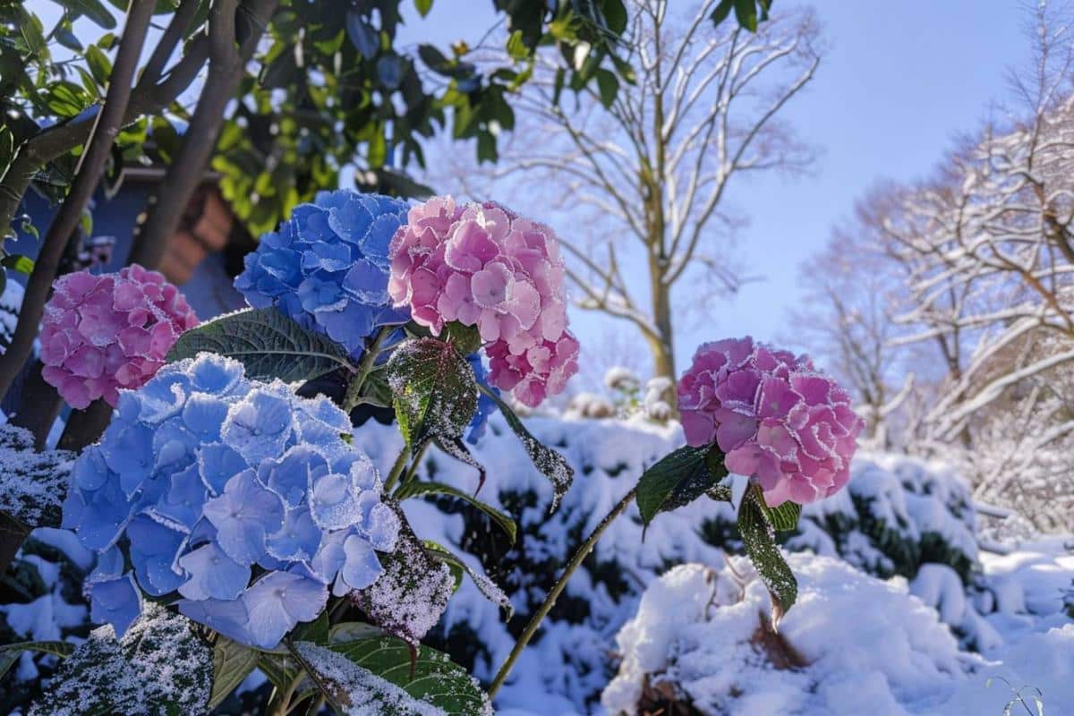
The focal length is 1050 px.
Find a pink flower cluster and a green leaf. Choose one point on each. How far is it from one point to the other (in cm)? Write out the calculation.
Pink flower cluster: at (489, 289), depth ≈ 73.3 cm
Green leaf: at (264, 345), depth ≈ 79.4 cm
Offset across the image ≈ 17.6 cm
Depth offset = 79.4 - 73.3 = 6.1 cm
Distance = √(offset across the image² + depth offset²) = √(17.6² + 6.1²) = 18.6 cm
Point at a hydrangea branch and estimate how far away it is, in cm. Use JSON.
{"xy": [558, 591], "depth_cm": 78.1}
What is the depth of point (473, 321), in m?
0.73
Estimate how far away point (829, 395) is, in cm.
78.8
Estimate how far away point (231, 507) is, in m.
0.60
